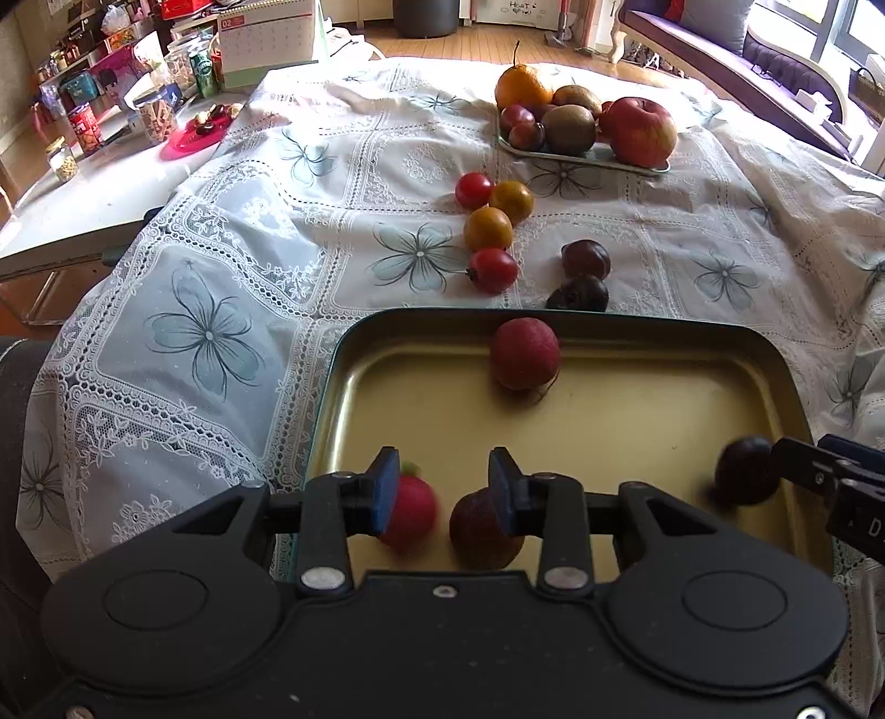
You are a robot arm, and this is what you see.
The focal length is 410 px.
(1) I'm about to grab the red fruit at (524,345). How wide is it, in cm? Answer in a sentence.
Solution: A gripper closing on the red fruit at (524,345) needs an opening of about 4.1 cm.
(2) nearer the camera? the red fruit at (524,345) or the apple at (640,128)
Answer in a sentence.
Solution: Comparing the red fruit at (524,345) with the apple at (640,128), the nearer to the camera is the red fruit.
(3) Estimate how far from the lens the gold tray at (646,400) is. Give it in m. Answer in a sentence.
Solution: The gold tray at (646,400) sits 0.247 m from the camera.
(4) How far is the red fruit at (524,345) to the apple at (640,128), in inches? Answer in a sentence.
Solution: In the real scene, the red fruit at (524,345) and the apple at (640,128) are separated by 10.7 in, point to point.
